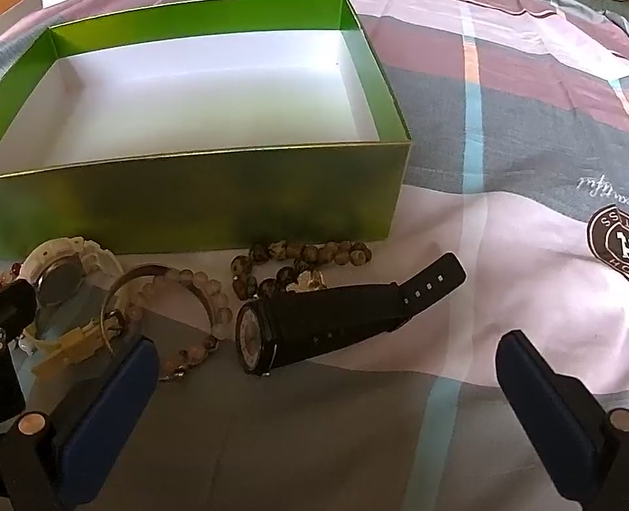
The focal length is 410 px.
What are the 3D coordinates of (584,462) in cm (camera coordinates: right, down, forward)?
(5.2, 4.3, 5.9)

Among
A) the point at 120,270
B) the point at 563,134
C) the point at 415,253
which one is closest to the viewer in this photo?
the point at 120,270

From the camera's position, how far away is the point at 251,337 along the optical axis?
17.5cm

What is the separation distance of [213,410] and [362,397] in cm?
6.9

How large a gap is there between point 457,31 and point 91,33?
40.1cm

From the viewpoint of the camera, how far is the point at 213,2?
277mm

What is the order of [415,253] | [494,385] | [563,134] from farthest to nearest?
[563,134]
[415,253]
[494,385]

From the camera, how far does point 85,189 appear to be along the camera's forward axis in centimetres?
17.2

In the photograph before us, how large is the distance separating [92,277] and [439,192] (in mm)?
223

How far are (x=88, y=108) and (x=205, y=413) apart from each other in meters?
0.283

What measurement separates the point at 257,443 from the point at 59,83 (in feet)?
1.144

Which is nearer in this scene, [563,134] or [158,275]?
[158,275]

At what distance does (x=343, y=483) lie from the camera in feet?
0.515

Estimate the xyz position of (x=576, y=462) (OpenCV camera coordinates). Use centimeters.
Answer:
(5.2, 4.4, 6.2)

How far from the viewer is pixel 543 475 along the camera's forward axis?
0.153 m

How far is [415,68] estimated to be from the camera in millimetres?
347

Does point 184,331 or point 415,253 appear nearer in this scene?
point 184,331

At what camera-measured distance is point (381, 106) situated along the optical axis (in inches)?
8.46

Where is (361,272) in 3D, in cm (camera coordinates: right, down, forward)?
(2.5, 0.9, 21.9)

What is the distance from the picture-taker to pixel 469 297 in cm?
21.0

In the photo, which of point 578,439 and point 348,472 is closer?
point 578,439

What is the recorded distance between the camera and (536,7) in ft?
1.576

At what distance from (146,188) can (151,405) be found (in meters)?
0.103
